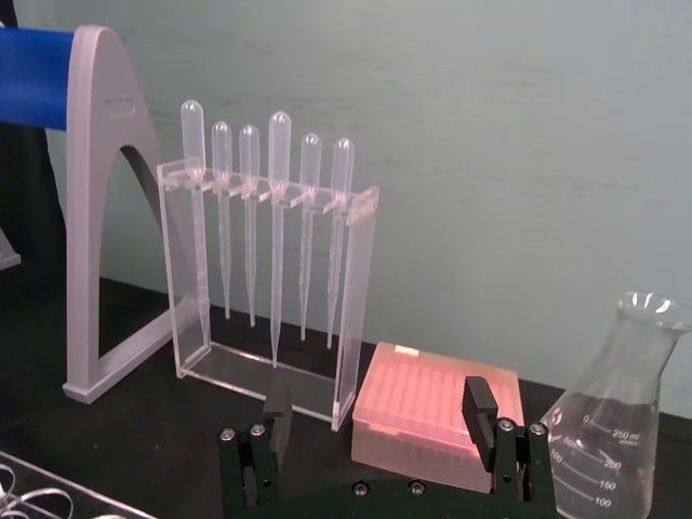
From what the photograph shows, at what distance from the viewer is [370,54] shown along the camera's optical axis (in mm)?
610

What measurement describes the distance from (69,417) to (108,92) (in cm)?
25.3

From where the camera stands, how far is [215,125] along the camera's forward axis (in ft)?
0.962

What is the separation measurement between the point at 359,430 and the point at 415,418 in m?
0.042

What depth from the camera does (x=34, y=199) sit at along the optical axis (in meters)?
0.778

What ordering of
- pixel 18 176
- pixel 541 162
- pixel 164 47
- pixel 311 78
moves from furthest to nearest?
pixel 18 176 → pixel 164 47 → pixel 311 78 → pixel 541 162

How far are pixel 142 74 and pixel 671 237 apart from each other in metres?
0.866

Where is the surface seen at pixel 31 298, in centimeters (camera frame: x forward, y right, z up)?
(47.4, -35.2, -4.3)

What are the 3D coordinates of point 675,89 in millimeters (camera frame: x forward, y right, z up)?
(530, 414, 215)

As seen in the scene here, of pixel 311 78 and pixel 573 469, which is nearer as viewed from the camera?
pixel 573 469

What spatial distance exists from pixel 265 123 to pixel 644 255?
2.011 ft

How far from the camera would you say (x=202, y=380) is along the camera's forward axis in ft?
1.252

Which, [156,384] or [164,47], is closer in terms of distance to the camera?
[156,384]

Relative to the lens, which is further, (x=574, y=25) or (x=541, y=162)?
(x=541, y=162)

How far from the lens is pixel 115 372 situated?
36.3 cm

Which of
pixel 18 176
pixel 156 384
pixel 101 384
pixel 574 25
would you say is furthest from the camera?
pixel 18 176

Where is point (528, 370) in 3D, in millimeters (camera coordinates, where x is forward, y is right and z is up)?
(749, 323, -195)

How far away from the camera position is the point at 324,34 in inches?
24.26

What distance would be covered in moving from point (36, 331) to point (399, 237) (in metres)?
0.505

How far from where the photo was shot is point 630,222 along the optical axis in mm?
604

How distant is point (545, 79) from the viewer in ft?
1.841

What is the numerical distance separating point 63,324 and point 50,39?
275 millimetres

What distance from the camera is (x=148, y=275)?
887 mm
